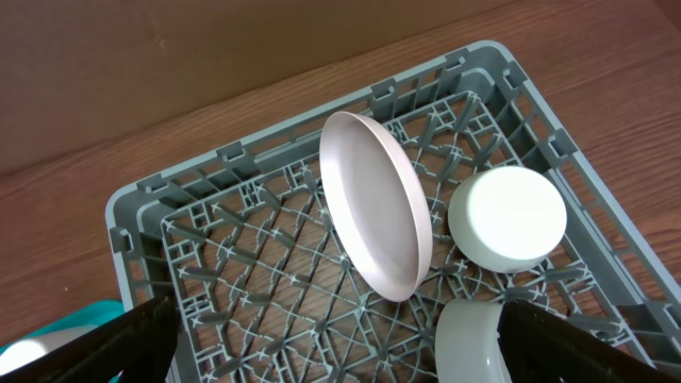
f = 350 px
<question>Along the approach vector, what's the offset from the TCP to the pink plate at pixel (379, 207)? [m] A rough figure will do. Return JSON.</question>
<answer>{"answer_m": 0.26}</answer>
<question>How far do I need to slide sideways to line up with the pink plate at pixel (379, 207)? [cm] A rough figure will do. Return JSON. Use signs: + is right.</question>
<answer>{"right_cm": 4}</answer>
